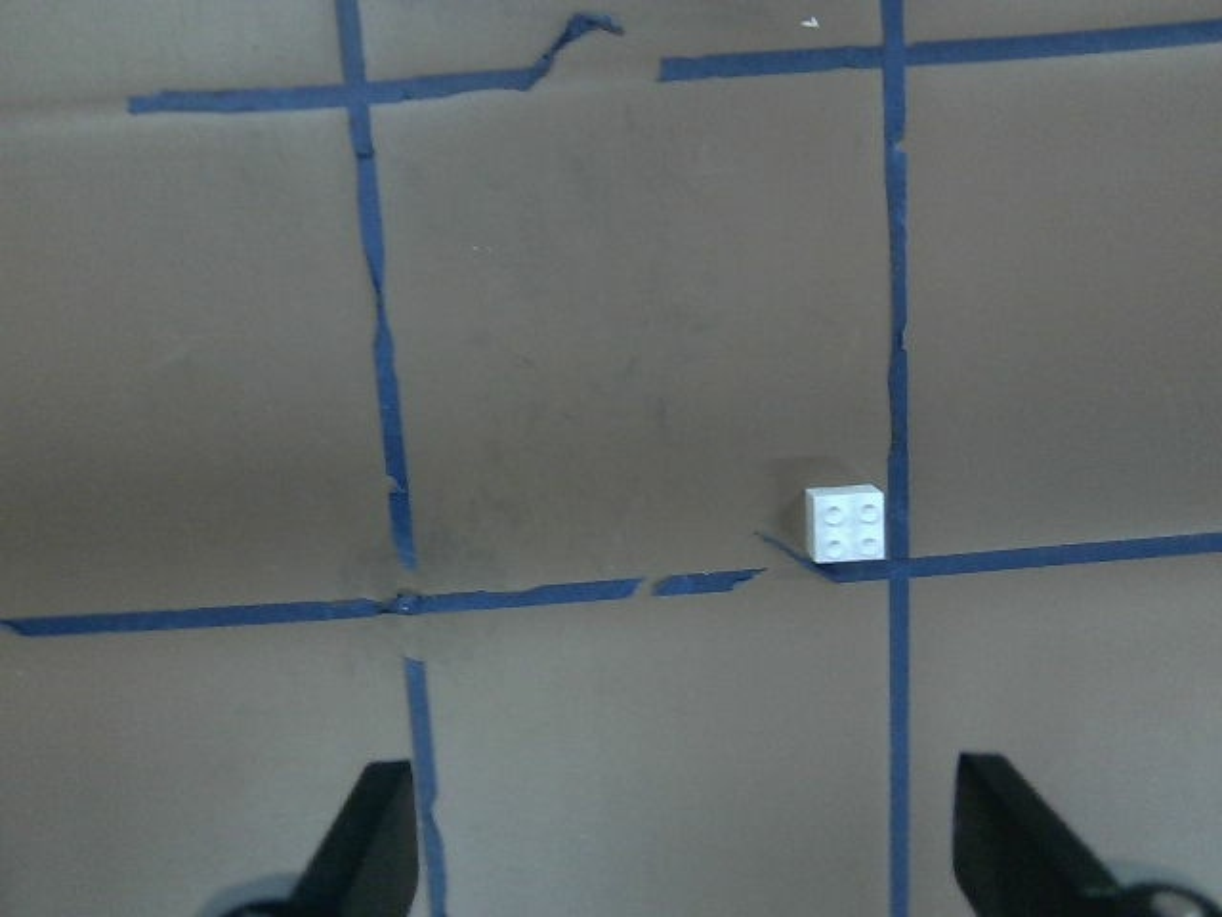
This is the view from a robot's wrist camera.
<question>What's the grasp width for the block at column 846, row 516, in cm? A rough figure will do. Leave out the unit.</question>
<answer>4</answer>
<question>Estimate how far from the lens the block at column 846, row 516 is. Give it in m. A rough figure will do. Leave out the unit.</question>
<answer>0.41</answer>
